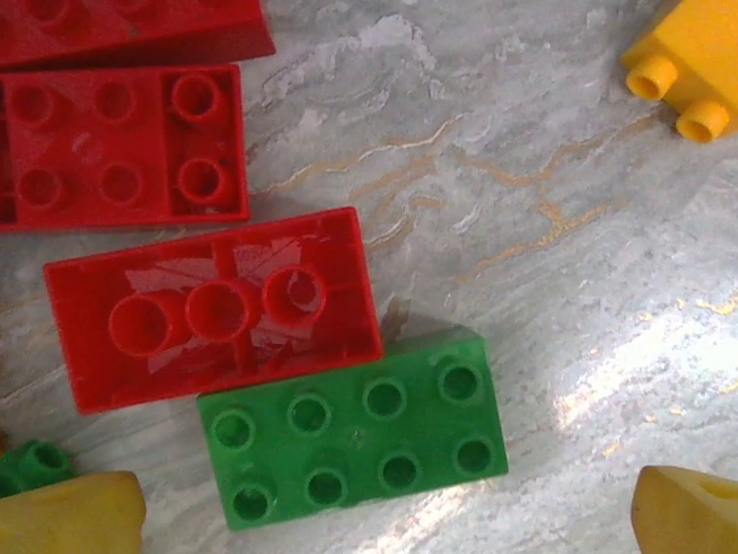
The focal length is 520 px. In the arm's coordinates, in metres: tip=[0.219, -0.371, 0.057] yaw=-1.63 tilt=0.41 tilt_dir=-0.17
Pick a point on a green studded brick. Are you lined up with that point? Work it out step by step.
Green studded brick: at (352, 428)
Spot straight below the gripper: (381, 466)
Offset right in the image ≈ -0.006 m
Offset up in the image ≈ 0.009 m
Image right, in the arm's axes = (cos(yaw), sin(yaw)) = (cos(-1.63), sin(-1.63)) = (-0.059, -0.998)
Image up, in the arm's axes = (-sin(yaw), cos(yaw)) = (0.998, -0.059)
Move = offset right · image right + offset up · image up = -0.006 · (-0.059, -0.998) + 0.009 · (0.998, -0.059) = (0.009, 0.005) m
Target = tip + move = (0.219, -0.371) + (0.009, 0.005) = (0.228, -0.366) m
Length of the move = √(0.009² + 0.005²) = 0.010 m
Lined up (within 0.02 m)? 0.010 < 0.02, so yes
